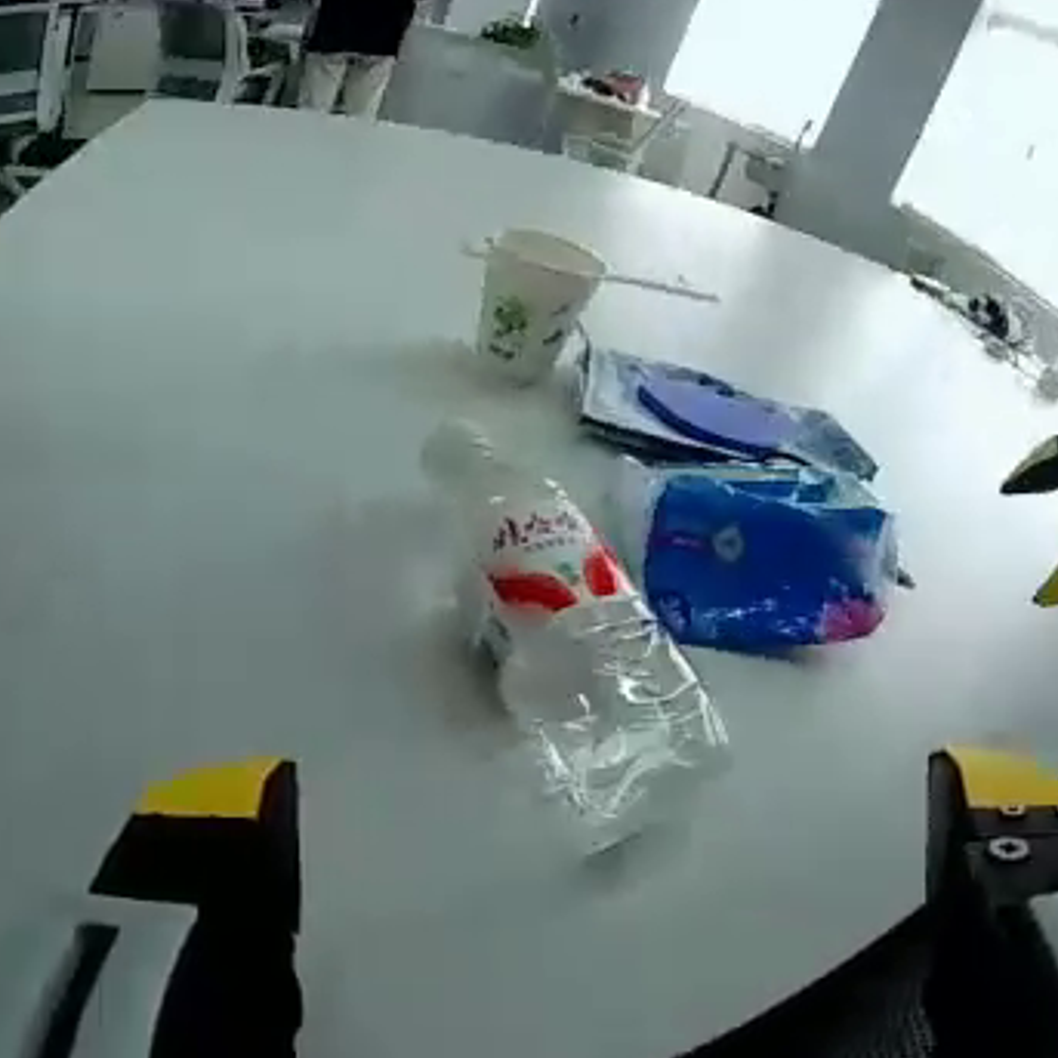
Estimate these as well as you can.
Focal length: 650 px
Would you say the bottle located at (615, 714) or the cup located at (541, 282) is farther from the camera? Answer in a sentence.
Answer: Of the bottle located at (615, 714) and the cup located at (541, 282), the more remote from the camera is the cup.
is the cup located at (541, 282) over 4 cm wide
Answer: Yes
